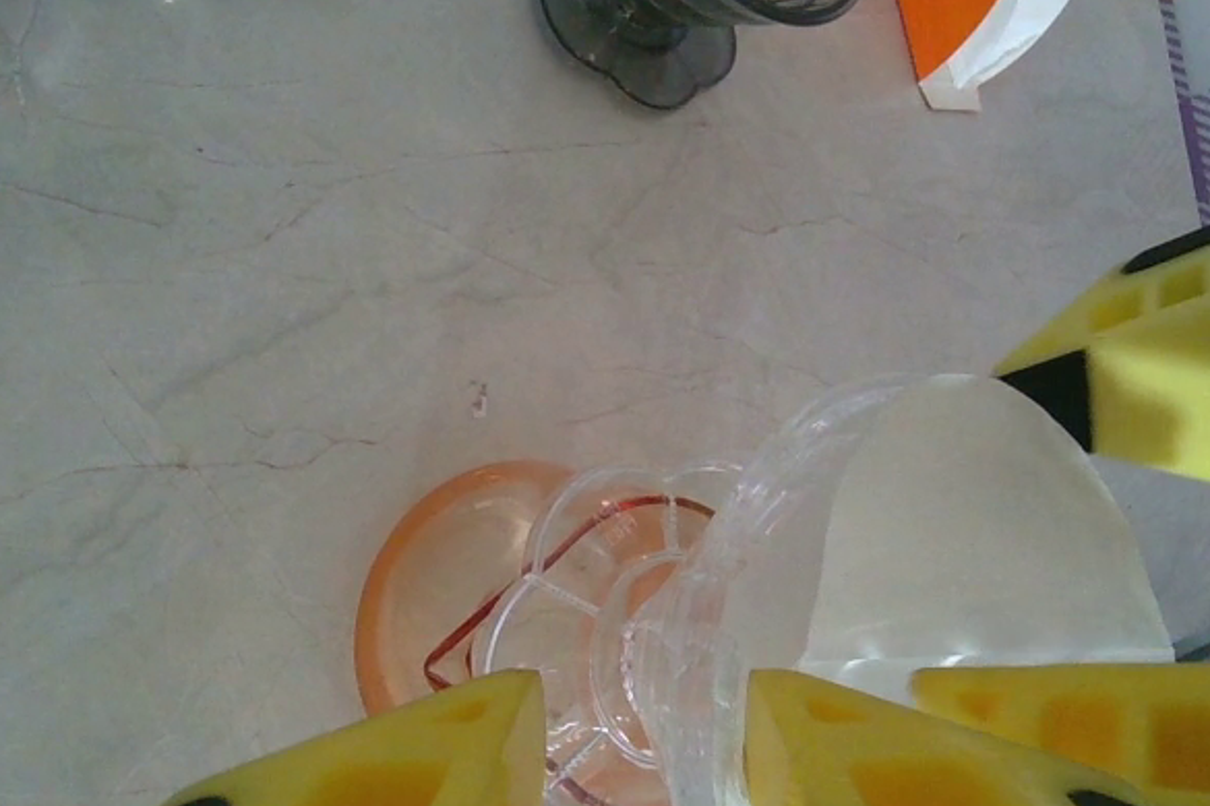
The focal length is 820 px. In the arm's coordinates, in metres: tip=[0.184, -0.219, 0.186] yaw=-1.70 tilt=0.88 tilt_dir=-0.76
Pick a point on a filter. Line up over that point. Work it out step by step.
Filter: at (962, 548)
Going straight down, the gripper lands at: (297, 639)
Offset right in the picture ≈ 0.078 m
Offset up in the picture ≈ 0.020 m
Picture right, in the arm's axes = (cos(yaw), sin(yaw)) = (cos(-1.70), sin(-1.70)) = (-0.129, -0.992)
Picture up, in the arm's axes = (-sin(yaw), cos(yaw)) = (0.992, -0.129)
Move = offset right * picture right + offset up * picture up = 0.078 * (-0.129, -0.992) + 0.020 * (0.992, -0.129) = (0.010, -0.080) m
Target = tip + move = (0.184, -0.219) + (0.010, -0.080) = (0.194, -0.299) m
Length of the move = sqrt(0.010^2 + (-0.080)^2) = 0.081 m
Lined up before the move (within 0.02 m)? 0.081 >= 0.02, so no
